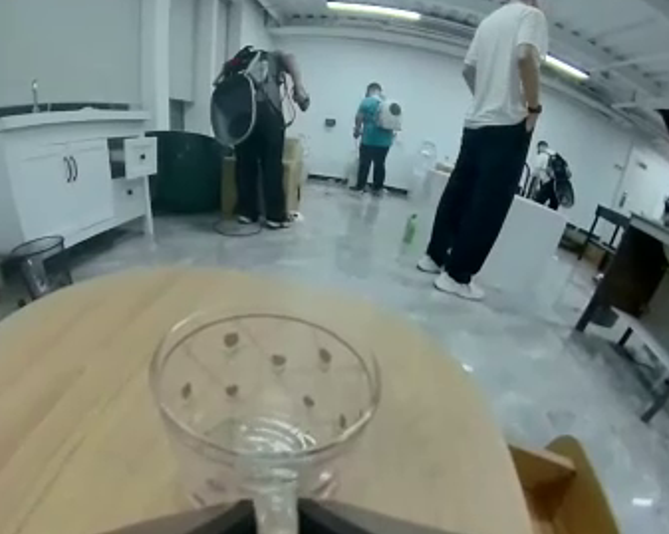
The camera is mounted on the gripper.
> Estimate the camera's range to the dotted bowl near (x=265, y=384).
about 13.8cm
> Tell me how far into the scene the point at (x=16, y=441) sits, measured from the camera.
about 10.3cm
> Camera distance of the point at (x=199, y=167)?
about 224.3cm
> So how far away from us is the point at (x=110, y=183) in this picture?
about 141.6cm
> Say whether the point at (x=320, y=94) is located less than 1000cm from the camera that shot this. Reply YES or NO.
YES
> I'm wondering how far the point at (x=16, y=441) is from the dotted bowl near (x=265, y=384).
about 17.7cm
